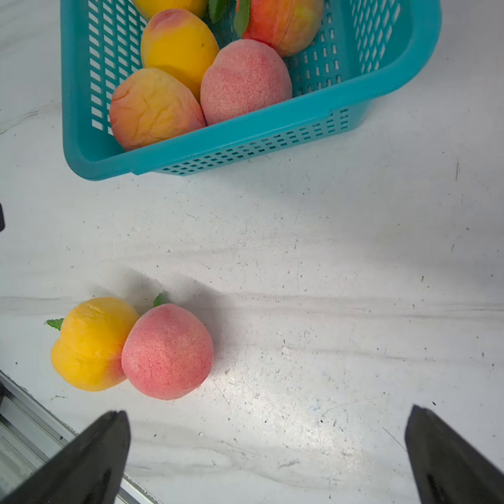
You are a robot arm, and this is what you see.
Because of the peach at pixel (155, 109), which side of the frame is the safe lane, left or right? right
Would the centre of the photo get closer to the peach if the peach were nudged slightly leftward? no
